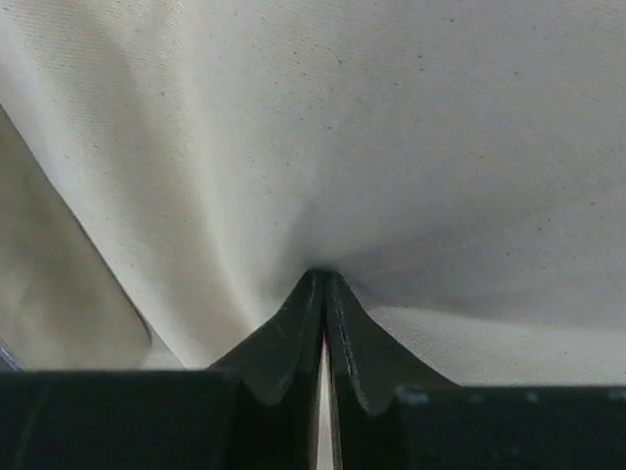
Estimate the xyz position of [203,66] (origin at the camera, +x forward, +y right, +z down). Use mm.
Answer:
(113, -24, -37)

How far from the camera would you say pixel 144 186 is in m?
0.141

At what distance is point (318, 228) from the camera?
13.1 centimetres

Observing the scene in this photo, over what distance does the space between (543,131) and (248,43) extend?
61 mm

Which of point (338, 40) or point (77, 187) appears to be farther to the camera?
point (77, 187)

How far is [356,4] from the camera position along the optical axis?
9.4 cm

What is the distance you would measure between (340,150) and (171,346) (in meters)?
0.103

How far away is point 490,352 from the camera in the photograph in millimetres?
141

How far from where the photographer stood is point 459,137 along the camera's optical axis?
10.5cm

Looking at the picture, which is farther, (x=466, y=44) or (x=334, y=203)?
(x=334, y=203)

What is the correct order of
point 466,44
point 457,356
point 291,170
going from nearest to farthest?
point 466,44 < point 291,170 < point 457,356

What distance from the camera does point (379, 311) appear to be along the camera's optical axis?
14.5cm

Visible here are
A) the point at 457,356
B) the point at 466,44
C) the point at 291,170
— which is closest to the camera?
the point at 466,44

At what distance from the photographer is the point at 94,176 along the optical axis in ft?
0.461

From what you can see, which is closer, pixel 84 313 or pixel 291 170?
pixel 291 170

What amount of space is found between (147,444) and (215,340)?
0.486 feet

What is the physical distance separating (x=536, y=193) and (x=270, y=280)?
7.5cm

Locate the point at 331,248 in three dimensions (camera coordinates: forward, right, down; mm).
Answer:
(134, 5, 3)

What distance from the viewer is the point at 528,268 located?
0.394ft

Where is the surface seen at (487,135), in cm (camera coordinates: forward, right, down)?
(10.3, 3.5, -2.0)

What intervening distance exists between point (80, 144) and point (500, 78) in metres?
0.103

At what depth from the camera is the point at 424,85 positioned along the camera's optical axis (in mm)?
100

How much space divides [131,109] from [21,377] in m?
0.102
